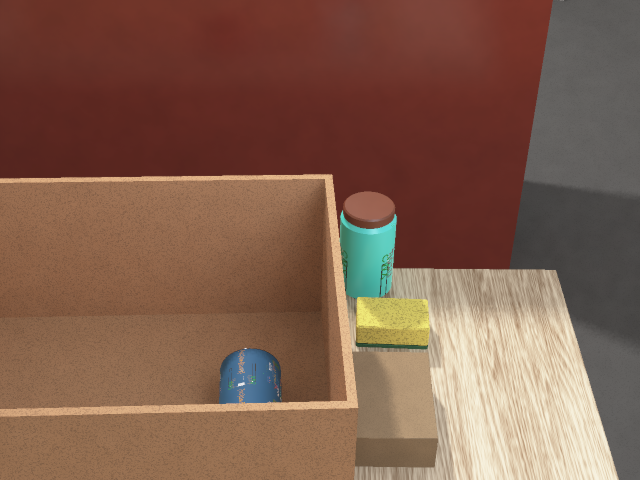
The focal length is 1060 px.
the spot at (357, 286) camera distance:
1.45 m
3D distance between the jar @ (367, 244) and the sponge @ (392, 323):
0.11 m
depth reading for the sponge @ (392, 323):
1.38 m
